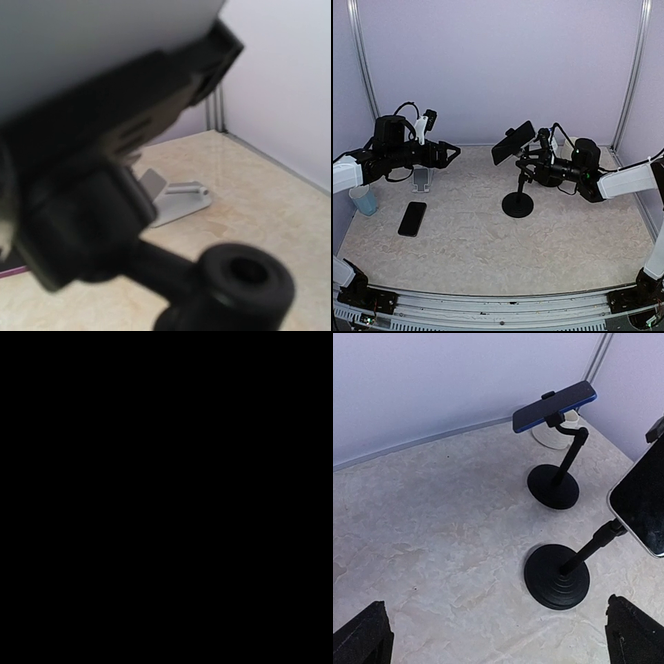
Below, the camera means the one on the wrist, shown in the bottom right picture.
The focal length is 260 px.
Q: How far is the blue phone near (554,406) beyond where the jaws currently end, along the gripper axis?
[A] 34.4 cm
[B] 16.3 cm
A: A
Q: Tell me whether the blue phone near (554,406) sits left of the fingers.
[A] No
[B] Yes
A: A
